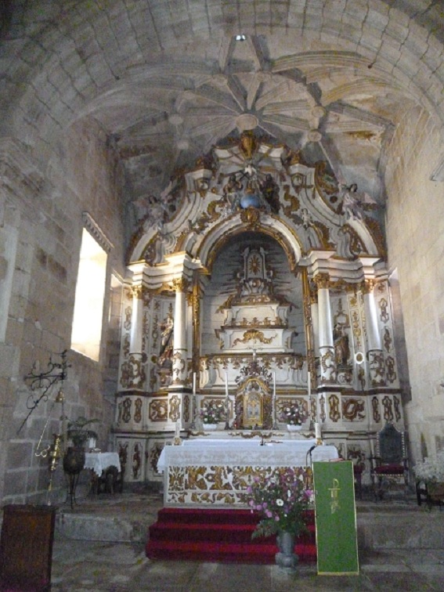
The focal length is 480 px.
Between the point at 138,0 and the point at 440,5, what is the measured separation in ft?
13.7

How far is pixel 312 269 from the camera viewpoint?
35.4 feet

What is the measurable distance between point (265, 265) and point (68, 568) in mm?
8422

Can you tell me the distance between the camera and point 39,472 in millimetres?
6793

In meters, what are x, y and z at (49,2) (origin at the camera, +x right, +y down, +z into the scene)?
(-2.46, -4.18, 6.81)

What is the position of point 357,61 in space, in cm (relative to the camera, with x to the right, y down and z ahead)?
(235, -406, 827)

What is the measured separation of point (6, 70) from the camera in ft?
21.5

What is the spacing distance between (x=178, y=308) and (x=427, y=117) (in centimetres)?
617

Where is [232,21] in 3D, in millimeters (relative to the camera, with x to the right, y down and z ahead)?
(171, -4284, 7457)

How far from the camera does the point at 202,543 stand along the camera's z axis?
17.8 feet

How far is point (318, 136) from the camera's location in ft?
35.4

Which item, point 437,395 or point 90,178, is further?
point 90,178

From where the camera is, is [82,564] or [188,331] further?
[188,331]

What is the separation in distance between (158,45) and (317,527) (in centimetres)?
713

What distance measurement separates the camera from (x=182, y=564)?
4.97m

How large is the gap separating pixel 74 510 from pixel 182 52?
7.84 meters

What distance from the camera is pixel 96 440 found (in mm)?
8914

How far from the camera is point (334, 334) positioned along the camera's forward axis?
10562 mm

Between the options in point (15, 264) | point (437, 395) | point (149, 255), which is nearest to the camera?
point (15, 264)

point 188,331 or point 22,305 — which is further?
point 188,331

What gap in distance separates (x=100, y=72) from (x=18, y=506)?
6.23 metres

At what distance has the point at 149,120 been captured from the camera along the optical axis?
10609 mm

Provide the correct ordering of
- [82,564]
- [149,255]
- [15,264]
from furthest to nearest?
1. [149,255]
2. [15,264]
3. [82,564]
